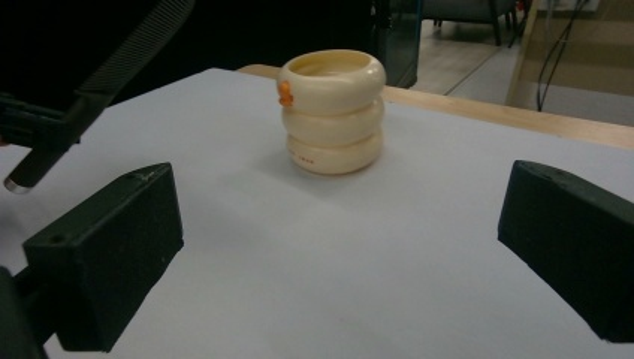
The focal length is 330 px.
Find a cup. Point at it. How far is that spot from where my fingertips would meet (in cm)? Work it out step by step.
Where the fingertips would meet: pixel (342, 198), depth: about 11.2 cm
Cup: pixel (332, 111), depth: about 28.2 cm
Ahead = object depth - fingertip depth = 28.2 - 11.2 = 17.0 cm
Right of the fingertips: about 0.5 cm
Down from the fingertips: about -6.5 cm
Total distance = sqrt(ahead^2 + right^2 + down^2) = sqrt(17.0^2 + 0.5^2 + (-6.5)^2) = 18.2 cm
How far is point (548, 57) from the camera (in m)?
1.229
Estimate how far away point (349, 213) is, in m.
0.282
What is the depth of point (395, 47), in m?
1.804
